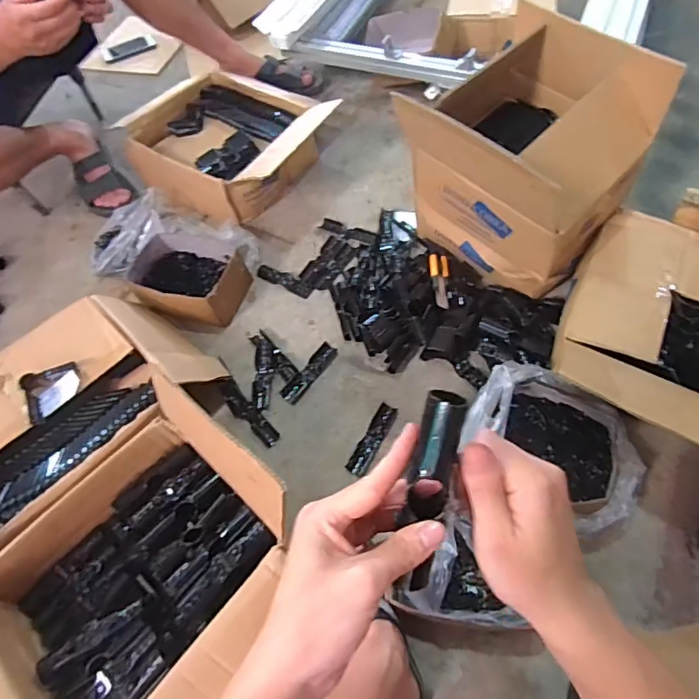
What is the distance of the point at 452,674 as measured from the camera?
73.5 centimetres

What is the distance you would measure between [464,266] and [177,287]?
0.57 m

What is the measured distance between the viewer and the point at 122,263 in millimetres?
1149

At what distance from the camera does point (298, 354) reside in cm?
100.7

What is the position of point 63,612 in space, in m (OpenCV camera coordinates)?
(-0.394, 0.363, 0.815)

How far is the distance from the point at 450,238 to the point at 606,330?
33.8 centimetres

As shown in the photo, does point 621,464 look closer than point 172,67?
Yes

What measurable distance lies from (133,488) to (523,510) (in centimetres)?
68.8

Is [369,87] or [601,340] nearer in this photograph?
[601,340]

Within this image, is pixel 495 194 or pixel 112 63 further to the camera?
pixel 112 63

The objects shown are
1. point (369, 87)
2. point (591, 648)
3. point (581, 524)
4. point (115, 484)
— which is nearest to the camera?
point (591, 648)

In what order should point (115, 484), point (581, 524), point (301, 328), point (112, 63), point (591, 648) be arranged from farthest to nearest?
1. point (112, 63)
2. point (301, 328)
3. point (115, 484)
4. point (581, 524)
5. point (591, 648)

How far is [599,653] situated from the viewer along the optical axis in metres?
0.32

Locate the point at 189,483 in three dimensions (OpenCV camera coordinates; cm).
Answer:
(-23.5, 19.7, 83.6)

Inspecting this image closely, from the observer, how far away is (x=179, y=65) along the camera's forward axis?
162.4 cm

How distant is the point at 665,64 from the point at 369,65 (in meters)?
0.77

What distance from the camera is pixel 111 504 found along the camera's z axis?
34.00 inches

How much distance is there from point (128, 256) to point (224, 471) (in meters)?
0.61

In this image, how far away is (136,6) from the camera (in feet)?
3.68

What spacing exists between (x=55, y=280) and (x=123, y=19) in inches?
36.76

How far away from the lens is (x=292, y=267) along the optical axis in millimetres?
1107

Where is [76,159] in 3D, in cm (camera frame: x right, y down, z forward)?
(-62.9, -44.5, 125.6)

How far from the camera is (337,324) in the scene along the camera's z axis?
102.3cm
